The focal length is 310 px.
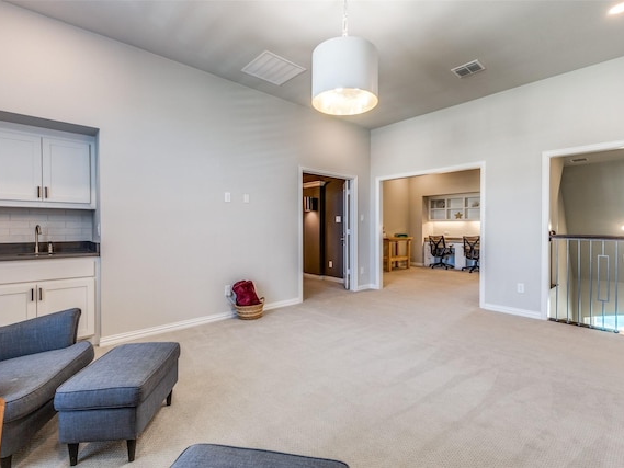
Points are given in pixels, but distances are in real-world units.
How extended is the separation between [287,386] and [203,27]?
315cm

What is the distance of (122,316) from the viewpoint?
123 inches

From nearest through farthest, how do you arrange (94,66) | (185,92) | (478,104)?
1. (94,66)
2. (185,92)
3. (478,104)

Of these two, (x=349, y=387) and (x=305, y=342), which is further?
(x=305, y=342)

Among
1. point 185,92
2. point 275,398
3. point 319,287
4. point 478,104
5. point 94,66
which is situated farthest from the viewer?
point 319,287

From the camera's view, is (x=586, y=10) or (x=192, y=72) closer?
(x=586, y=10)

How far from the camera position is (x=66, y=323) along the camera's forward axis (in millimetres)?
2004

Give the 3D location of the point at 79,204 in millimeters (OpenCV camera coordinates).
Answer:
(-2310, -293, 3122)

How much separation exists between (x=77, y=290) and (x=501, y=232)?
16.1 feet

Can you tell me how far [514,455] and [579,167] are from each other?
741 cm

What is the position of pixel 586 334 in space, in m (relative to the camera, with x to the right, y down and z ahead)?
(2.86, 1.05, 3.14)

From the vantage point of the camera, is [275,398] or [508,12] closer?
[275,398]

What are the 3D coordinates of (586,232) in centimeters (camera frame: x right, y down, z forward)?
(634, -2, 695)

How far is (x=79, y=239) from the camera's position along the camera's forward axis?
3.32 m

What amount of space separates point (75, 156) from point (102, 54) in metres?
1.02

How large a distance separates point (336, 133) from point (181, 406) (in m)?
4.37

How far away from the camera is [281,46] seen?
10.1 feet

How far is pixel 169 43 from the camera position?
309cm

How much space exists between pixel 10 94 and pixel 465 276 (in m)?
7.81

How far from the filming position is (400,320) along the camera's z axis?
146 inches

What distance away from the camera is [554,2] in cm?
242

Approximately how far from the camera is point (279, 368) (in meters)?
2.49

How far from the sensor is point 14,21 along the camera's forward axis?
2611 millimetres
